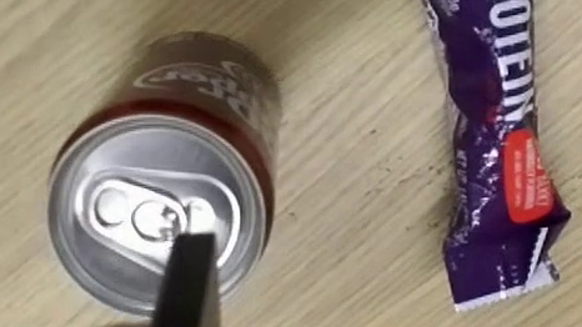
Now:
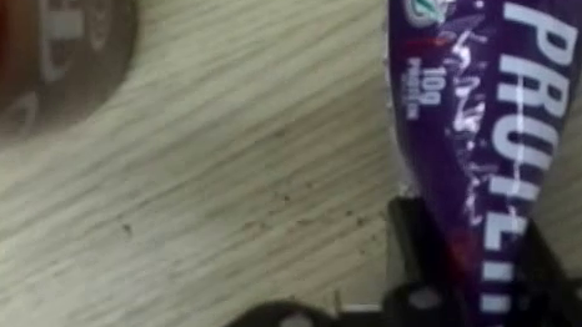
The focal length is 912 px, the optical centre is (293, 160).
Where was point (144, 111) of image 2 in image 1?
[284, 141]
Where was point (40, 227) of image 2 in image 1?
hidden
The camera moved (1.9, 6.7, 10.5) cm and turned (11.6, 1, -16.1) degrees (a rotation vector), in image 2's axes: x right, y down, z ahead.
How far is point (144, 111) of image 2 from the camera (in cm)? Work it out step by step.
In image 1: (284, 141)
Lens distortion: small
With the camera's turn undone = (284, 141) rotated by (-11.6, -1, 16.1) degrees = (248, 321)
Disparity in y = 321 - 111 = 210 px
Pixels from centre = 321 - 160 = 161 px
Depth = (focal length * move down - pixels from centre * move ahead) / disparity = (912 * 6.7 - 161 * 10.5) / 210 = (6110.4 - 1690.5) / 210 = 4419.9 / 210 = 21.0 cm
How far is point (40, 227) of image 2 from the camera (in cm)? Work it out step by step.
In image 1: hidden, so can't triangulate
Depth ~ 21.5 cm
